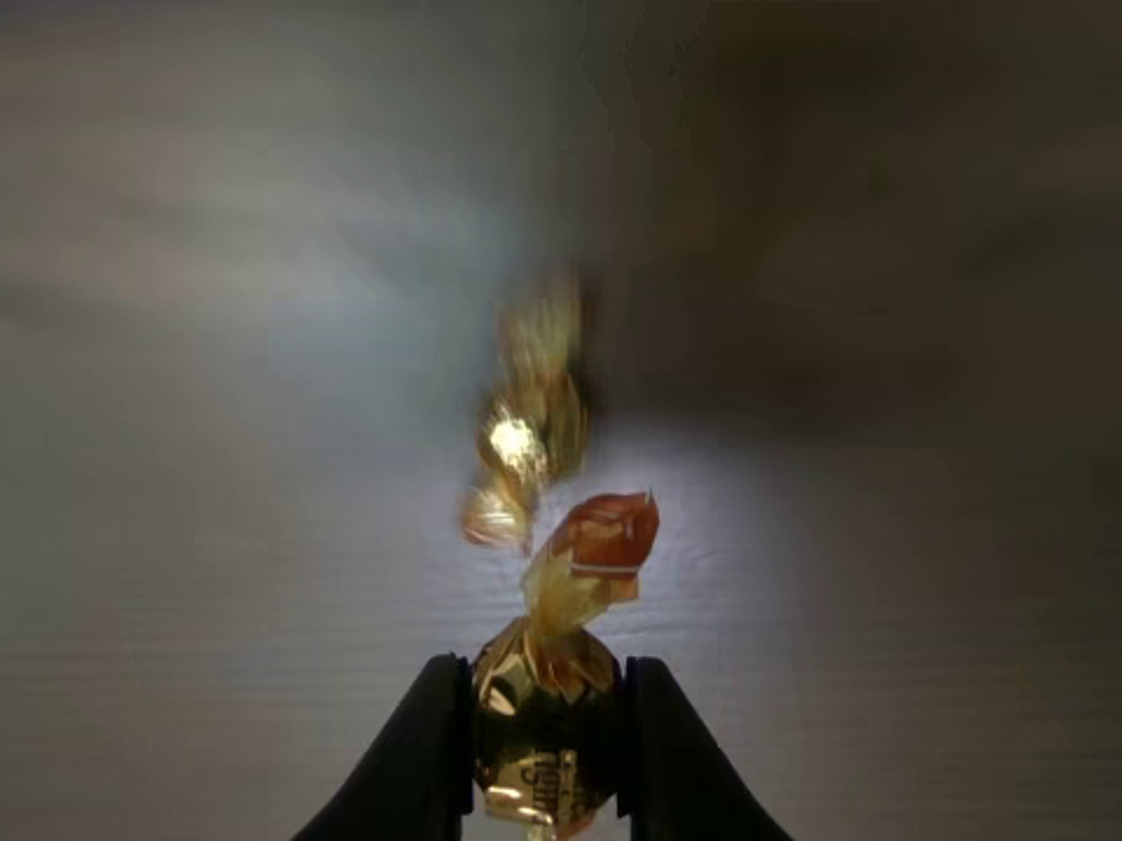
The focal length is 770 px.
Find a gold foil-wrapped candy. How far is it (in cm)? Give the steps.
Pixel: (545, 666)
Endpoints: (484, 647), (617, 670)
Span in pixels = √((617 − 484)² + (670 − 647)²) = 135 px
Real span ≈ 1.6 cm
Distance = focal length × real span ÷ span in pixels = 770 × 1.6 ÷ 135 = 9.1 cm
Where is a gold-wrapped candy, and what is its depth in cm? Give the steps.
Pixel: (534, 419)
Endpoints: (509, 544), (563, 276)
Span in pixels = √((563 − 509)² + (544 − 276)²) = 273 px
Real span ≈ 6.1 cm
Distance = focal length × real span ÷ span in pixels = 770 × 6.1 ÷ 273 = 17.2 cm
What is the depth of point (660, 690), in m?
0.081
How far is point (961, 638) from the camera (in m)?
0.175
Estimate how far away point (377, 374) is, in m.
0.166
